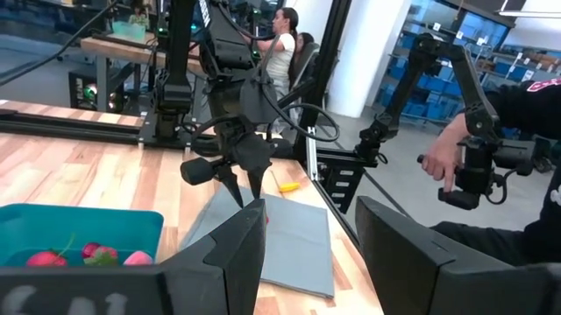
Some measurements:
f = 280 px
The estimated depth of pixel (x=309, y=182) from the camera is 739 mm.
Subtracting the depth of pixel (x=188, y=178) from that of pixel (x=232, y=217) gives -350 mm.
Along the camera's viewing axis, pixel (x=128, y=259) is 361 mm out.
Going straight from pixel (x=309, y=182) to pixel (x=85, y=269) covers 711 mm.
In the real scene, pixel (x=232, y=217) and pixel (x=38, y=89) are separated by 3670 mm, point to point.
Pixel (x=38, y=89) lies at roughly 2766 mm from the camera.
